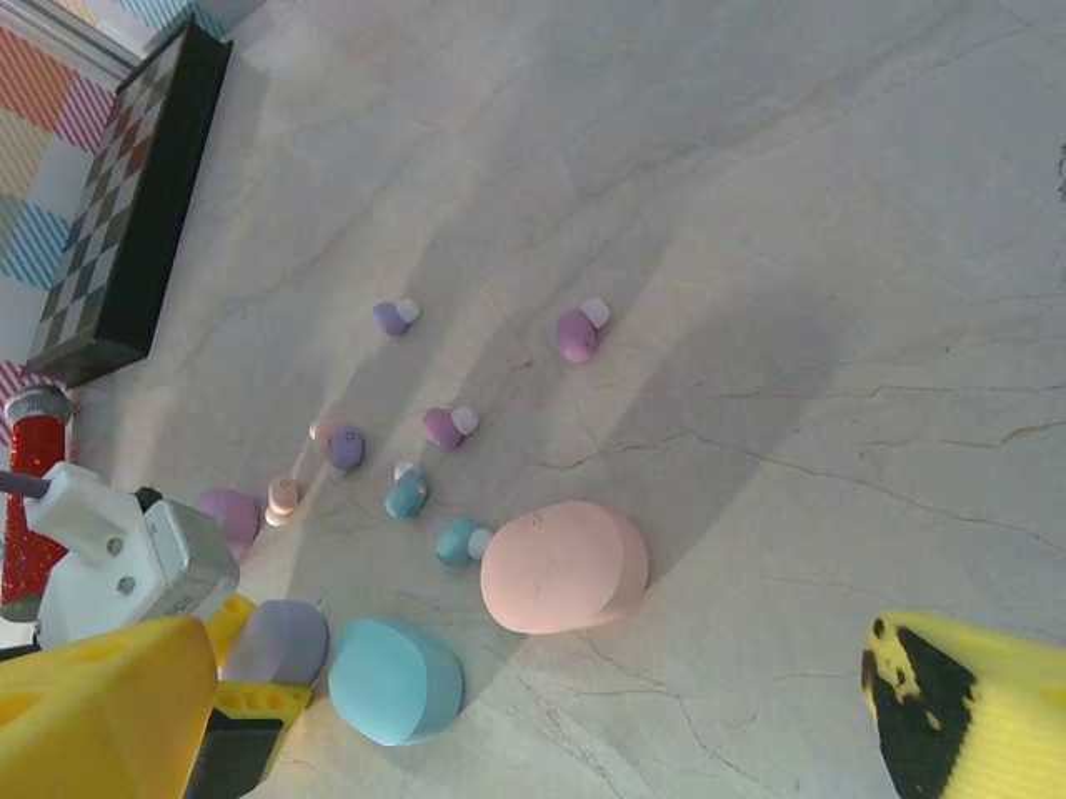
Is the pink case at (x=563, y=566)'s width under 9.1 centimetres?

Yes

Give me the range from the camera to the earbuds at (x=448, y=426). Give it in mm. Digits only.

288

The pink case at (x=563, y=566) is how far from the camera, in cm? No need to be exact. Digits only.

21

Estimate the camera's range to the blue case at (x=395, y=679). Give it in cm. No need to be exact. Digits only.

25

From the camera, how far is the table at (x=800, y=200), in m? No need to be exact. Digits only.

0.23

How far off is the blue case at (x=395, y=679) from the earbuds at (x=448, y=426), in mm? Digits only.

104

